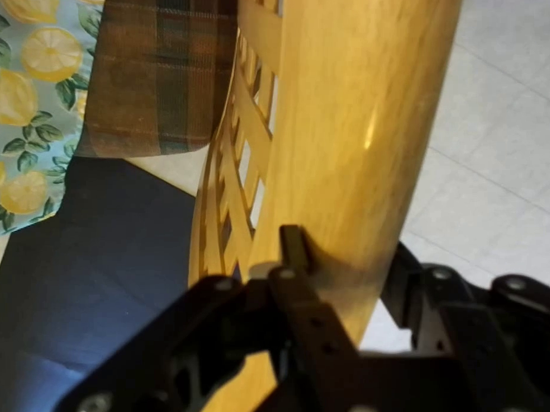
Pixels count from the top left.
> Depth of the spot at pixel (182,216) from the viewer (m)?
Depth: 1.269 m.
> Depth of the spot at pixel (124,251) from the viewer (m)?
Depth: 1.335 m.
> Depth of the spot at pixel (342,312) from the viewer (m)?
Depth: 0.158 m.
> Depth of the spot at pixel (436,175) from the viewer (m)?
Depth: 1.169 m.
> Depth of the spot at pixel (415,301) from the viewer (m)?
Depth: 0.131 m.
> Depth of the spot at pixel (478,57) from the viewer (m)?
Depth: 1.028 m.
